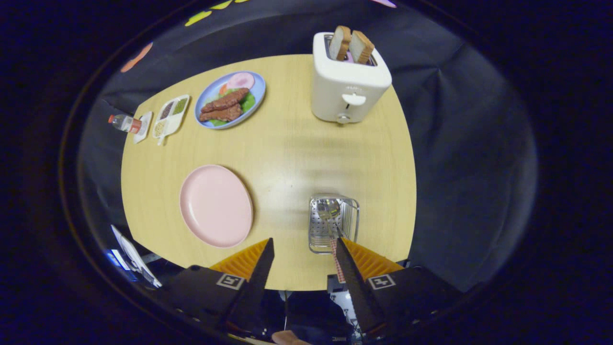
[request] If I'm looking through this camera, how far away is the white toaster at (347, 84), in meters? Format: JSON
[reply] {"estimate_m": 0.188}
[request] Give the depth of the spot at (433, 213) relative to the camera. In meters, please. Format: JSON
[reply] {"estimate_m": 0.492}
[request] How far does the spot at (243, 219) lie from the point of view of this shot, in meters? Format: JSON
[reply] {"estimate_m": 0.299}
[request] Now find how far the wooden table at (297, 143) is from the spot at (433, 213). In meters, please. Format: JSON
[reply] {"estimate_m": 0.646}
